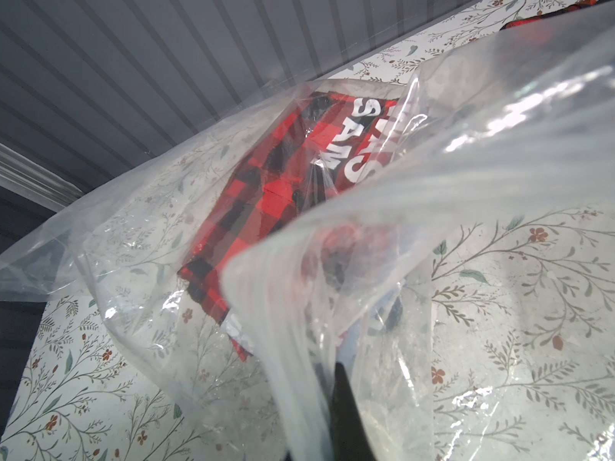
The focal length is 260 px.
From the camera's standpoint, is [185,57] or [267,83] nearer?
[185,57]

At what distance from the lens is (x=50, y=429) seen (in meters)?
0.354

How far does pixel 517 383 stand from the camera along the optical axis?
19.8 cm

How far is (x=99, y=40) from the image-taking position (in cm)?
40.7

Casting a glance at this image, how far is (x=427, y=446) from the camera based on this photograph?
0.660ft

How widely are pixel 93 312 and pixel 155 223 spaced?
0.151m

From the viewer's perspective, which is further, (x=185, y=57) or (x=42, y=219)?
(x=42, y=219)

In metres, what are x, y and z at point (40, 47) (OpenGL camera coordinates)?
(-0.380, 0.245, -0.403)

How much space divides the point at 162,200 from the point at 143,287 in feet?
0.488

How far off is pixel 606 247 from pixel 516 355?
0.127 m

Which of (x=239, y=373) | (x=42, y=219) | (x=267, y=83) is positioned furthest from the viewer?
(x=42, y=219)

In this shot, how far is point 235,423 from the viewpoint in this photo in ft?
0.885

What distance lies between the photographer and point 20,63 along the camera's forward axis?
0.414 metres

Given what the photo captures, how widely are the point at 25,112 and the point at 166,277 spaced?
0.363m

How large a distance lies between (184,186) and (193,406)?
0.326 metres

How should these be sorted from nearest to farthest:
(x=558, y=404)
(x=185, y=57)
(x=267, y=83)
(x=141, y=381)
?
(x=558, y=404) < (x=141, y=381) < (x=185, y=57) < (x=267, y=83)

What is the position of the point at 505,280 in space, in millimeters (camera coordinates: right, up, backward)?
(189, -45, -232)

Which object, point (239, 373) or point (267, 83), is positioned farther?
point (267, 83)

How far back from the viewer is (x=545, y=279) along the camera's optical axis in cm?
22.0

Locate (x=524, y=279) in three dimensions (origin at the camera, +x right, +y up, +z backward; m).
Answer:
(0.203, -0.043, -0.226)

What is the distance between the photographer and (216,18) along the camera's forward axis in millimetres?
407

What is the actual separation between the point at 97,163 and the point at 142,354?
0.401 metres

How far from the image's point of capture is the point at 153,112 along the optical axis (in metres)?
0.499
